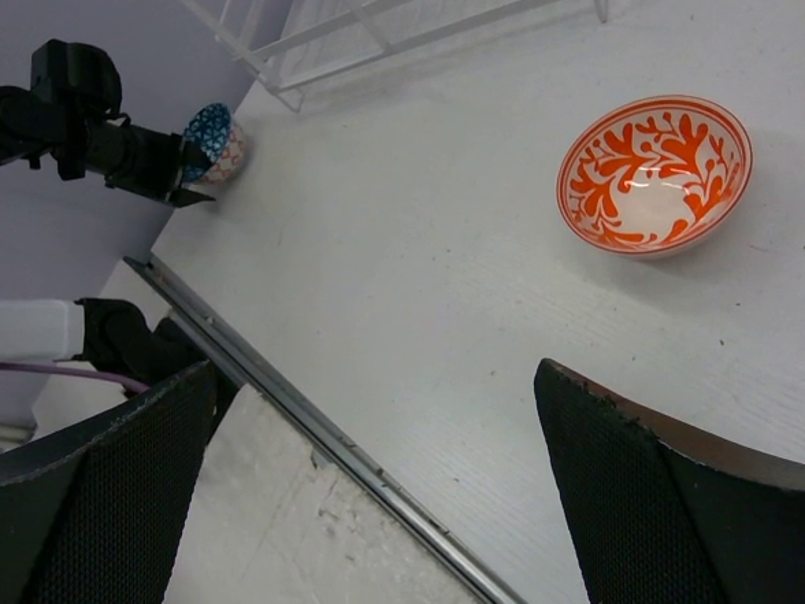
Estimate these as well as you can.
How far in front of the end effector tip, along its axis, is the metal rail at <329, 434>? In cm, please.
12.8 cm
If I wanted my jaws lined up with the metal rail at <329, 434>, how far would I slide sideways? In cm, please.
Left 4.5 cm
